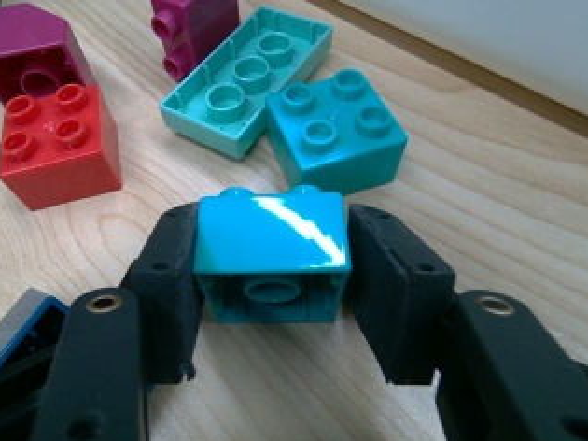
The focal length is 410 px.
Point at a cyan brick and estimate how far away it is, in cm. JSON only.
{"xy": [271, 245], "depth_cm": 8.2}
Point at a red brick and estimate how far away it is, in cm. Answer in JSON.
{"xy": [56, 144], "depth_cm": 12.2}
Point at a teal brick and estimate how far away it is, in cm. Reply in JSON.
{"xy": [335, 131], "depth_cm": 10.8}
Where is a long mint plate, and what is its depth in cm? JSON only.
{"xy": [249, 79], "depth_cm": 13.7}
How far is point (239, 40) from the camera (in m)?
0.152
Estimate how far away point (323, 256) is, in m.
0.079
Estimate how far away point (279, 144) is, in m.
0.124
